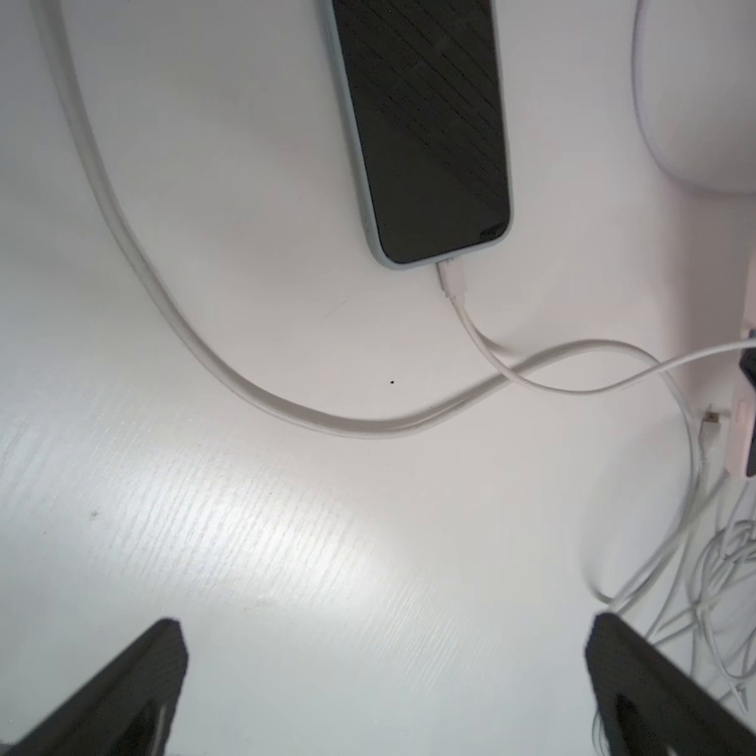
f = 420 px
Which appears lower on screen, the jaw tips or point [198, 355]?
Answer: The jaw tips are lower in the photo.
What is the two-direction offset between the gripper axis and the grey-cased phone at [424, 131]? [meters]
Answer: The gripper should go 0.014 m to the right and 0.098 m up.
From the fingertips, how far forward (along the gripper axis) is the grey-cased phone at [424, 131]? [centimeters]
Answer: 14.6 cm or so.
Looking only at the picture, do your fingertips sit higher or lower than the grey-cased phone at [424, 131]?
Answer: In the picture, the fingertips appear lower than the grey-cased phone at [424, 131].
